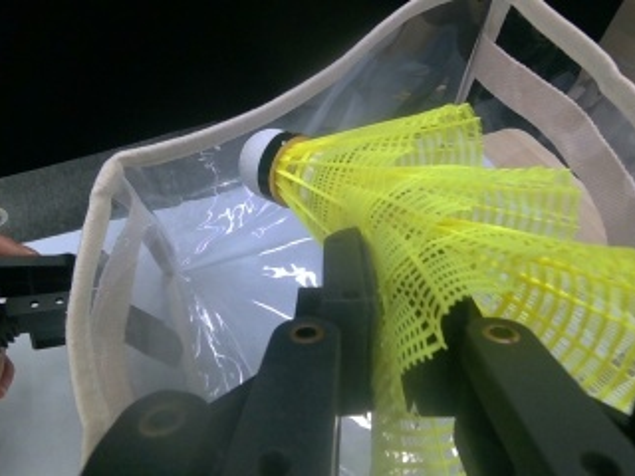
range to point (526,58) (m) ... 0.237
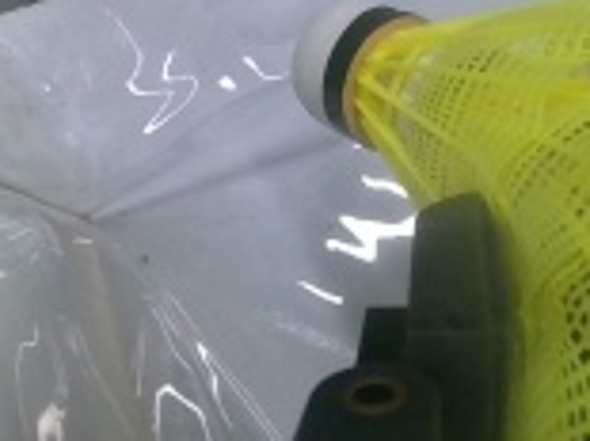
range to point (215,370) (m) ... 0.205
